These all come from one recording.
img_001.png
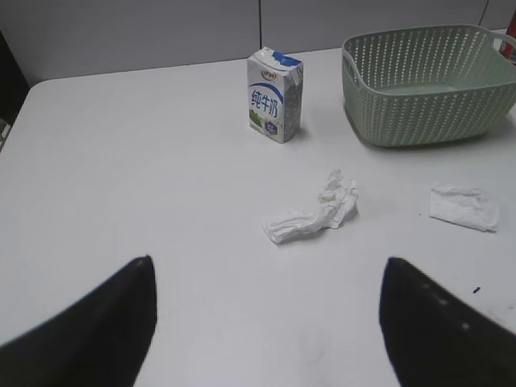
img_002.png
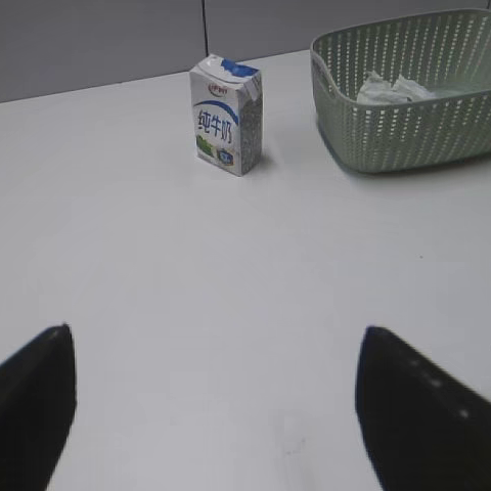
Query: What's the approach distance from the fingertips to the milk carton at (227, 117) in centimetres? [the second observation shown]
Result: The axial distance from the jaws to the milk carton at (227, 117) is 39.0 centimetres.
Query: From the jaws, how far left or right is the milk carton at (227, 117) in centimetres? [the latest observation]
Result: The side-to-side move that centers the gripper on the milk carton at (227, 117) is 1.9 centimetres right.
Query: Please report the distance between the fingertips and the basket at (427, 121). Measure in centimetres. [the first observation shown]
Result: From the end effector fingertips to the basket at (427, 121) it is 41.4 centimetres.
